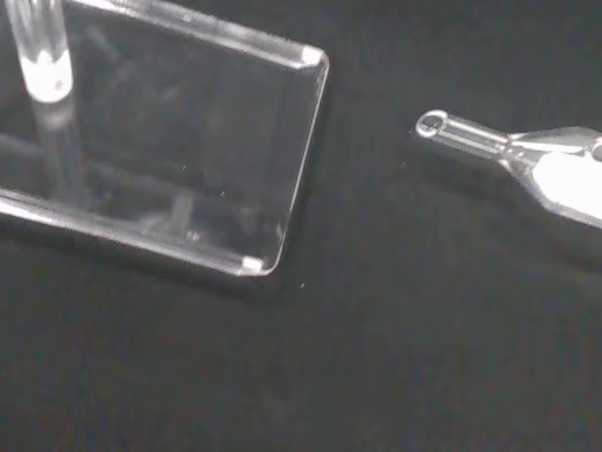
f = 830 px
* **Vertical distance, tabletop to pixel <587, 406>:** 0 mm
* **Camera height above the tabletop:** 296 mm
